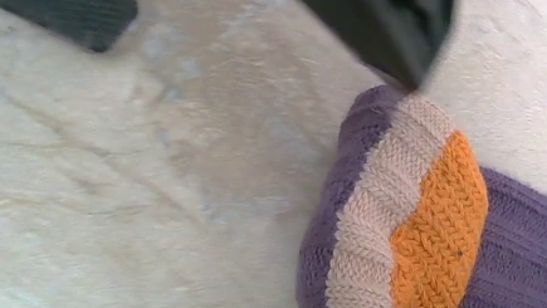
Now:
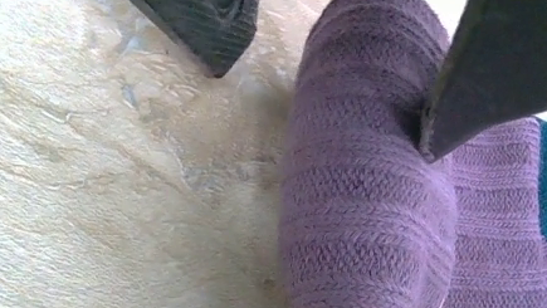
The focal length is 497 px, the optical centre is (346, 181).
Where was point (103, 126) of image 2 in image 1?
[136, 164]
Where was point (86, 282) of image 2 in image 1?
[103, 298]
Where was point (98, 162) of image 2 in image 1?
[128, 195]
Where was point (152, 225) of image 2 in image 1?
[166, 252]
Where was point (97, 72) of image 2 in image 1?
[137, 119]
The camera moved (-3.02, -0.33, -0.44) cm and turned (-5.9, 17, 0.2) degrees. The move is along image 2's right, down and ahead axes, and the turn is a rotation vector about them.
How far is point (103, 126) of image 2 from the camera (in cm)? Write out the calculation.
In image 1: (136, 164)
Lens distortion: small
With the camera's turn undone = (136, 164) rotated by (5.9, -17, -0.2) degrees = (-73, 104)
Shift in x = -73 - 103 = -176 px
Pixels from centre = -73 - 346 = -419 px
Depth = (focal length × move right - pixels from centre × move ahead) / shift = (497 × (-3.02) - (-419) × (-0.44)) / (-176) = (-1500.94 - 184.36) / (-176) = -1685.3 / (-176) = 9.6 cm
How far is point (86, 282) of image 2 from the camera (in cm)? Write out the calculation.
In image 1: (103, 298)
Lens distortion: small
With the camera's turn undone = (103, 298) rotated by (5.9, -17, -0.2) degrees = (-109, 266)
Shift in x = -109 - 86 = -195 px
Pixels from centre = -109 - 346 = -455 px
Depth = (focal length × move right - pixels from centre × move ahead) / shift = (497 × (-3.02) - (-455) × (-0.44)) / (-195) = (-1500.94 - 200.2) / (-195) = -1701.14 / (-195) = 8.7 cm
